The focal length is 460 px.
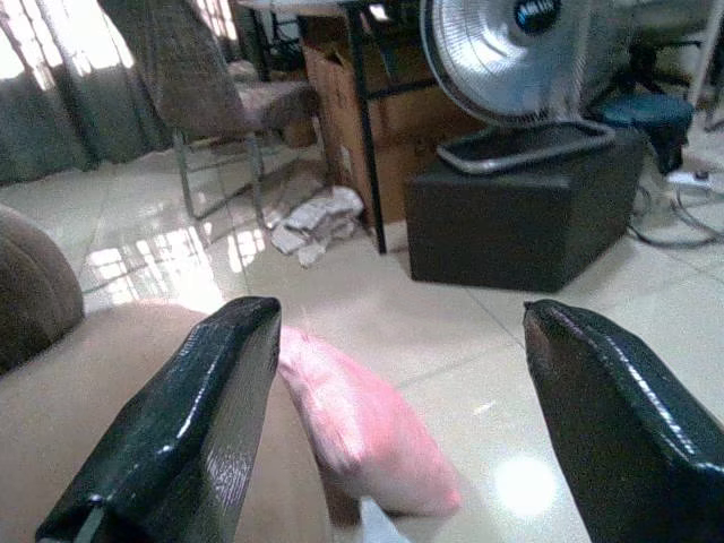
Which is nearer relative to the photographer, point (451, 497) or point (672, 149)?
point (451, 497)

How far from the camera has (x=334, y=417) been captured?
0.53 m

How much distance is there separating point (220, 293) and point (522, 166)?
86.3 centimetres

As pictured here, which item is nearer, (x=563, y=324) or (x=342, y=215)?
(x=563, y=324)

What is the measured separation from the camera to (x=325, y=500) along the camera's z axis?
17.55 inches

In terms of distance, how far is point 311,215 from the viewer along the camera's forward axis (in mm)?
1437

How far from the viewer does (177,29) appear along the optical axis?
122.2 centimetres

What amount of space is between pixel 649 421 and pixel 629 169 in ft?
4.08

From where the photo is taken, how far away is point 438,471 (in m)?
0.70

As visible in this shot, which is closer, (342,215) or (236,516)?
(236,516)

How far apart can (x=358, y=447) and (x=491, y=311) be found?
2.210 feet

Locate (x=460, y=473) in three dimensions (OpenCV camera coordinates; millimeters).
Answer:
(164, 345, 794)

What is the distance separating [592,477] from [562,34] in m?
1.08

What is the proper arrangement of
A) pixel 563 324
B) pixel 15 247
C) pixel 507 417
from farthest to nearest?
pixel 507 417, pixel 15 247, pixel 563 324

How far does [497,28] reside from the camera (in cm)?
94.8

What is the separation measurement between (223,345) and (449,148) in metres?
1.13

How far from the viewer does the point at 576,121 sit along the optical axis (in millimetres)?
1169

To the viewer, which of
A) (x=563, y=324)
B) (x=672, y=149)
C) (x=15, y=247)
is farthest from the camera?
(x=672, y=149)

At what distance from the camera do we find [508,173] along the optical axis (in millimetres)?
1011

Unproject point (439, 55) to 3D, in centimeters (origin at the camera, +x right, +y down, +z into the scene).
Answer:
(15.6, -46.1, 97.3)

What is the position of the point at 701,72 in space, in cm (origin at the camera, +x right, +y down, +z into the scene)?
(104.0, -62.2, 142.0)

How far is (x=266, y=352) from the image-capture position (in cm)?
9.3
